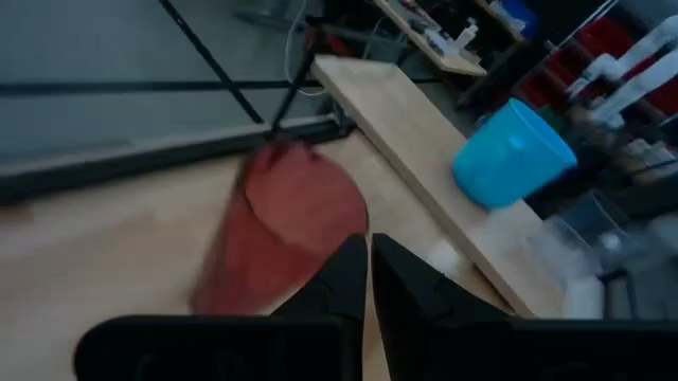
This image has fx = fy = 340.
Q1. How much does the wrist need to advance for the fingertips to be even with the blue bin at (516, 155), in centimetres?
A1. 21.4 cm

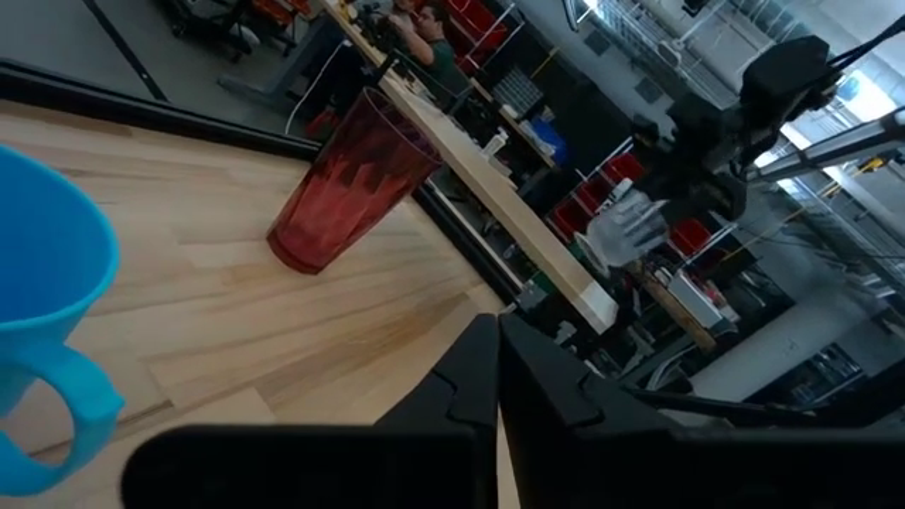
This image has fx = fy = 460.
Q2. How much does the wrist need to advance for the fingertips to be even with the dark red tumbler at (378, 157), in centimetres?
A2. 27.4 cm

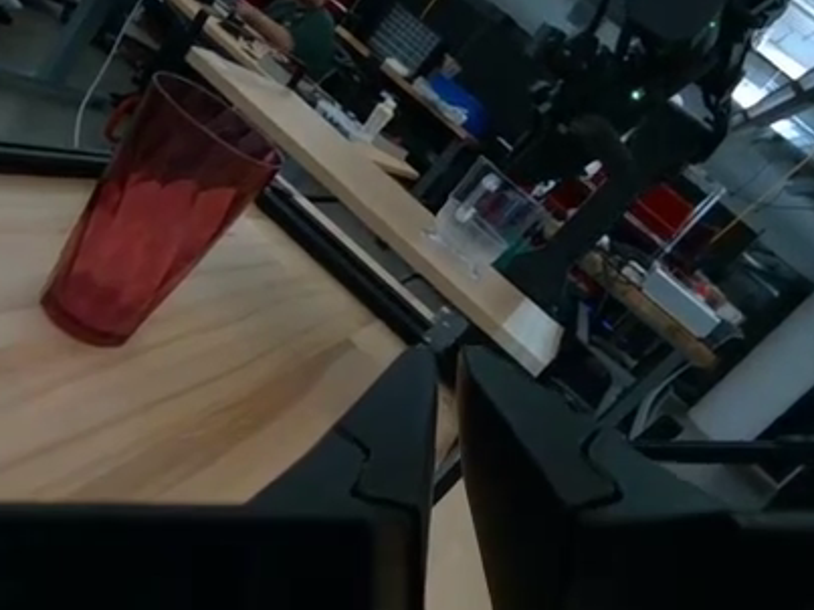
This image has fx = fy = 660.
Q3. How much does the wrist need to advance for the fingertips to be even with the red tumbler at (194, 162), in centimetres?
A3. 26.4 cm

